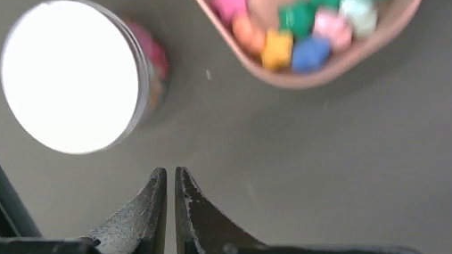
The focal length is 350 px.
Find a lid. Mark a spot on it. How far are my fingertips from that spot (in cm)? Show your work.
Where the fingertips would meet: at (170, 174), depth ≈ 14.9 cm
Lid: at (69, 69), depth ≈ 18.9 cm
Ahead = object depth − fingertip depth = 18.9 − 14.9 = 4.0 cm
Right of the fingertips ≈ -5.6 cm
Down from the fingertips ≈ -5.1 cm
Distance = √(ahead² + right² + down²) = √(4.0² + (-5.6)² + (-5.1)²) = 8.6 cm
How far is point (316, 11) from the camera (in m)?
0.204
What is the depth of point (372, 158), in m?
0.229
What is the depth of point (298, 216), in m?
0.249
